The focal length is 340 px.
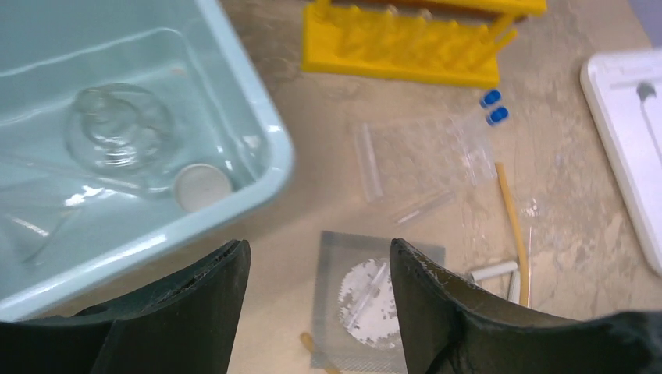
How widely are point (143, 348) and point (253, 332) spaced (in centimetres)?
25.2

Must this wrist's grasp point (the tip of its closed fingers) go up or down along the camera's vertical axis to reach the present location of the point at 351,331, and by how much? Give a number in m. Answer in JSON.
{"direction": "down", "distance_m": 0.107}

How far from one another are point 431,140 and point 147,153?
11.33 inches

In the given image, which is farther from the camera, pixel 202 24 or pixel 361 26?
pixel 361 26

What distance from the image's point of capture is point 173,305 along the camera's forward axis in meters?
0.078

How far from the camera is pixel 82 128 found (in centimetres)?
28.5

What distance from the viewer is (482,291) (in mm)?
87

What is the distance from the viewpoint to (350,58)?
36.1 centimetres

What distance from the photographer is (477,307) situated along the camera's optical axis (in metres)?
0.076

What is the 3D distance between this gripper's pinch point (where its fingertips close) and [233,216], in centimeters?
5.5

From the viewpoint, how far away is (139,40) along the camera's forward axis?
30.0 cm

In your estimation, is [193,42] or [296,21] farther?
[296,21]

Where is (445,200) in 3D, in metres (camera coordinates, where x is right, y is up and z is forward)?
(0.118, -0.011, 0.362)

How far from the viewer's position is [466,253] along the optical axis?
35.4 cm

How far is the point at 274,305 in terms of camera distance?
0.305 m

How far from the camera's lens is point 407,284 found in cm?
11.4

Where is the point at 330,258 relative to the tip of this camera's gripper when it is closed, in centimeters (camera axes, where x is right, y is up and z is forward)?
(0.2, -4.1, 17.6)

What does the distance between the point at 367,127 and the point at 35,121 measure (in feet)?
1.009

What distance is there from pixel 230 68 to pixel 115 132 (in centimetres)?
15.5

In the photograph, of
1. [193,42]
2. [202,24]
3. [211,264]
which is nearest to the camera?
[211,264]

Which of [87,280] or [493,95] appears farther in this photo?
[493,95]

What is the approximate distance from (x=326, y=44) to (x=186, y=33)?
0.138 m

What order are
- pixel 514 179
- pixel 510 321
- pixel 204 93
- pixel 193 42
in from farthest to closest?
pixel 514 179
pixel 204 93
pixel 193 42
pixel 510 321

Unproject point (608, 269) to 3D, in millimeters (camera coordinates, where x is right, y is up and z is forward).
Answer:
(317, -92, 386)

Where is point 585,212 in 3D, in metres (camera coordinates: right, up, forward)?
(0.298, -0.026, 0.397)

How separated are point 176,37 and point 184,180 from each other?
0.437ft

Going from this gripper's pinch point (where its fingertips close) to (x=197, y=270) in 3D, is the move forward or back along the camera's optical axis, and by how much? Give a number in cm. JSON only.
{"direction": "back", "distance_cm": 4.6}
